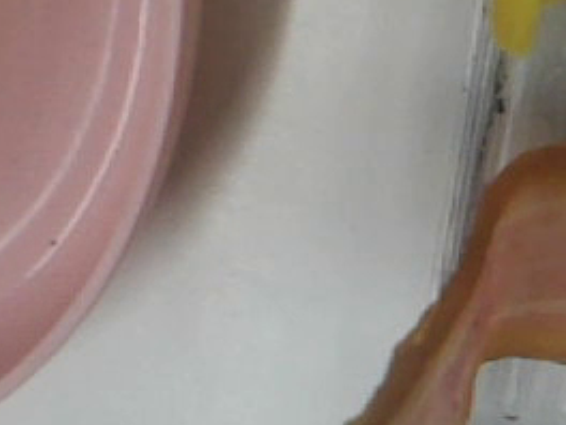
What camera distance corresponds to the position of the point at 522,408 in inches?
8.37

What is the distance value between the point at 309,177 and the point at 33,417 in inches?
3.39

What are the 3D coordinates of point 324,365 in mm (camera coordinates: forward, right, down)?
(220, 9, 32)

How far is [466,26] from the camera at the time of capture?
195 mm

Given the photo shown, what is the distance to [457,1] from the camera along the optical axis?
0.20m

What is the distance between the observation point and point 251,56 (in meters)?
0.21

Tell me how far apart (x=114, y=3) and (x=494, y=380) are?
0.10m

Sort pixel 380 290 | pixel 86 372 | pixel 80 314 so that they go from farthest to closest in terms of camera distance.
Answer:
1. pixel 86 372
2. pixel 380 290
3. pixel 80 314

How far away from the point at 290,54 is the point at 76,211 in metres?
0.05

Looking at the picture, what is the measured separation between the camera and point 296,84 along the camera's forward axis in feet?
0.67

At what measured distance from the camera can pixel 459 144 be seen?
7.92 inches

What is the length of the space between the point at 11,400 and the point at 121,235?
7.4 centimetres

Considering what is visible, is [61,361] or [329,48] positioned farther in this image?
[61,361]

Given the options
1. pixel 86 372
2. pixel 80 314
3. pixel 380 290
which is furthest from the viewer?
pixel 86 372

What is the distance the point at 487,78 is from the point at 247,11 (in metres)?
0.05

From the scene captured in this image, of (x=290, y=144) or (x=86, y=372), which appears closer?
(x=290, y=144)

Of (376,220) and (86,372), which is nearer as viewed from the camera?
(376,220)

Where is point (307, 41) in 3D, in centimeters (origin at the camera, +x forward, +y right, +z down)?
(20.2, 0.5, -3.2)

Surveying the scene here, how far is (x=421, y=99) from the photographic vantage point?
201 mm

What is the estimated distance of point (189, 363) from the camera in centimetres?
22.7

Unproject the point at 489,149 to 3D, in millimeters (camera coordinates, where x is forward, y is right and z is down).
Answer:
(200, 39, -12)

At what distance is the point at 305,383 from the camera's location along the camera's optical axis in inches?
8.75

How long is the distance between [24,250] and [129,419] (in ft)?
0.15
